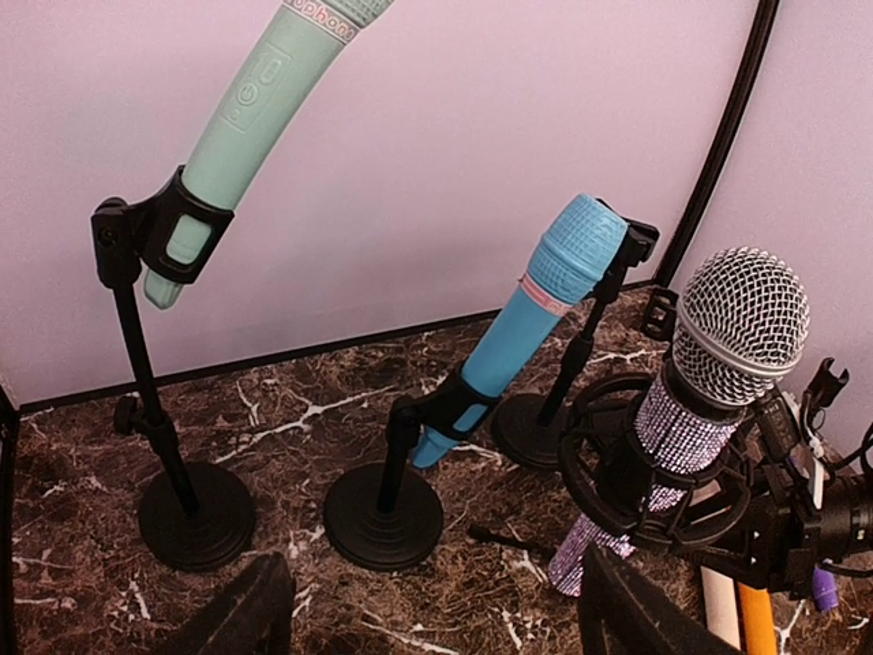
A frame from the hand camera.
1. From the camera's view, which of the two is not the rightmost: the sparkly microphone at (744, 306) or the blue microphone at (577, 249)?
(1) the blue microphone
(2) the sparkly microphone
1
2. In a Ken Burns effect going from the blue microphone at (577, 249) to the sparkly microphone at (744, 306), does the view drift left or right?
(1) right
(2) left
1
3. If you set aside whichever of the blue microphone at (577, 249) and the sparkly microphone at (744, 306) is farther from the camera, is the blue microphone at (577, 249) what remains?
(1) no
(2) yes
1
